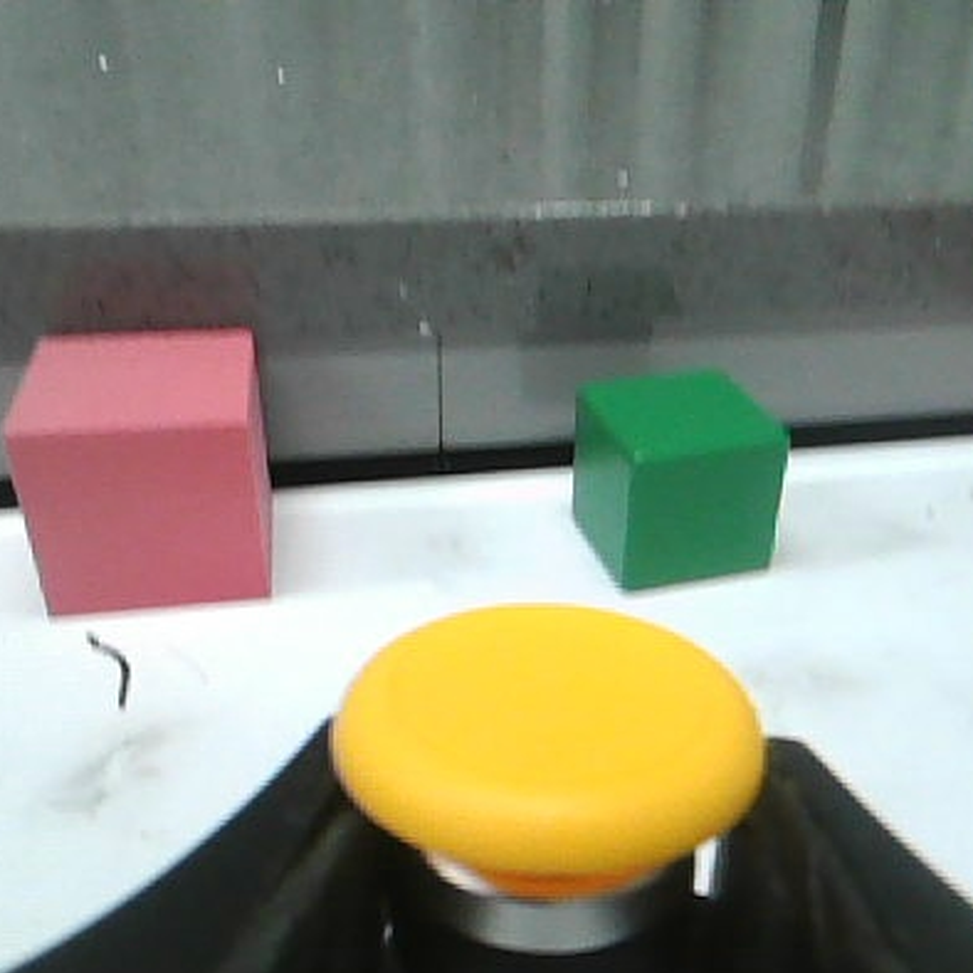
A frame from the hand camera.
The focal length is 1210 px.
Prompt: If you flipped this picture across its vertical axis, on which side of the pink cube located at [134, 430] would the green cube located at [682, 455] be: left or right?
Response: left

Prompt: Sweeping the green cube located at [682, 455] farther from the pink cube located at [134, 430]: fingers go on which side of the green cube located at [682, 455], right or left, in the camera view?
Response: left

